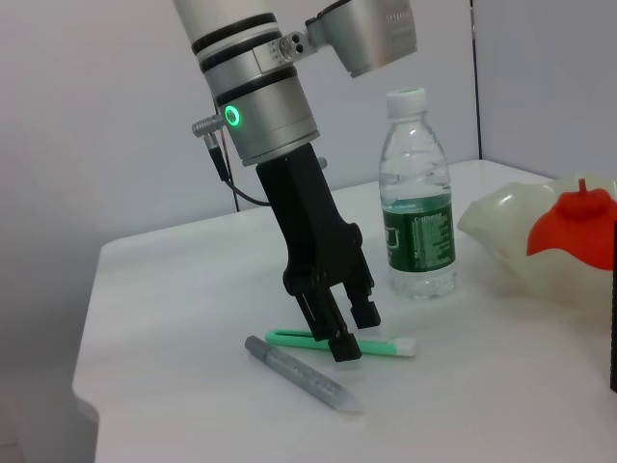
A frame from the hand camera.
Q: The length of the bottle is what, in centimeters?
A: 17.9cm.
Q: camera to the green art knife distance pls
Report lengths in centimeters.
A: 43.4cm.
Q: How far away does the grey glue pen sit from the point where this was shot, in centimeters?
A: 41.3cm.
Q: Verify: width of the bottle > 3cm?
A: Yes.
